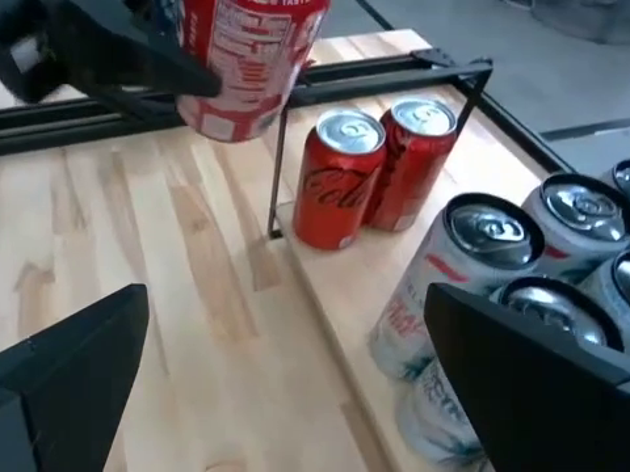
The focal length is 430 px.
wrist-cam end effector alignment to the red aluminium cola can at [248, 37] (mm) = left 13; up 70
end effector tip to the silver lid at [351, 131] distance (mm) = 251
the blue-and-silver beverage can at [587, 216] lateral side vs the fingertips = right
approach-axis distance from the gripper tips to the red aluminium cola can at [248, 37] (mm) = 94
